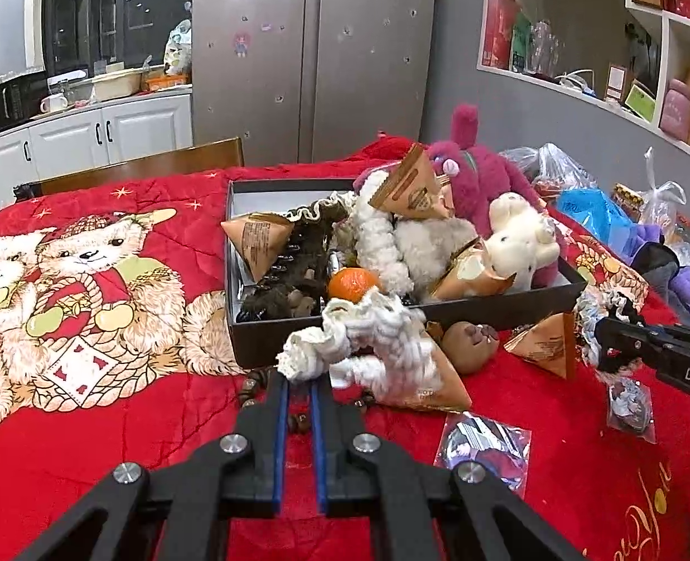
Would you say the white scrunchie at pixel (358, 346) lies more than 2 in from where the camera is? Yep.
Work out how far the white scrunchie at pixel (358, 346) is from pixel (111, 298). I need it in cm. 21.8 cm.
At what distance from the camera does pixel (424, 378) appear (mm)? 136 mm.
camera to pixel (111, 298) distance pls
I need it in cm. 22.8 cm.
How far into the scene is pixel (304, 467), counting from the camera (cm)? 15.6 cm.
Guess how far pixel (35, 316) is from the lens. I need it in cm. 19.5 cm.
